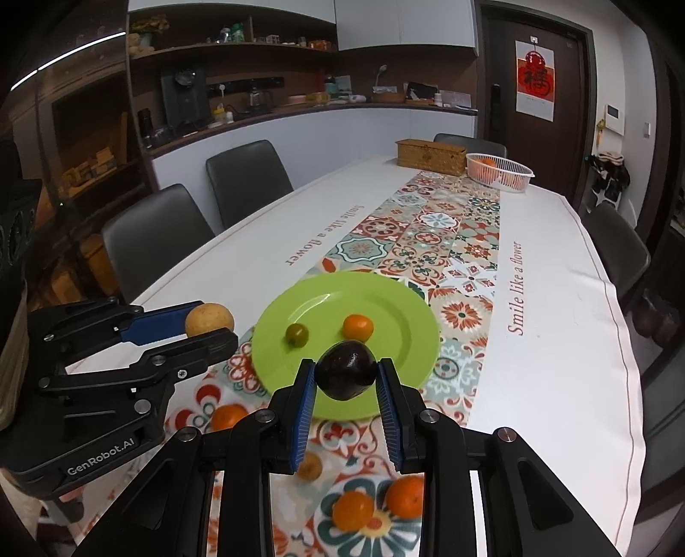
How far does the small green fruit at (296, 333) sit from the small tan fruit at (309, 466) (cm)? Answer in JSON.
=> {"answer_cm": 15.1}
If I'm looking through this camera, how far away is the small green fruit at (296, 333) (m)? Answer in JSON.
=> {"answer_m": 0.299}
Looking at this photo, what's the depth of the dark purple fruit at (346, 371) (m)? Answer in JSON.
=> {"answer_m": 0.107}
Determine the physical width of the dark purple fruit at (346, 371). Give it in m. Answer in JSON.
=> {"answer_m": 0.028}
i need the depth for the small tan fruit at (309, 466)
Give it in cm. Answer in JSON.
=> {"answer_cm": 18.8}
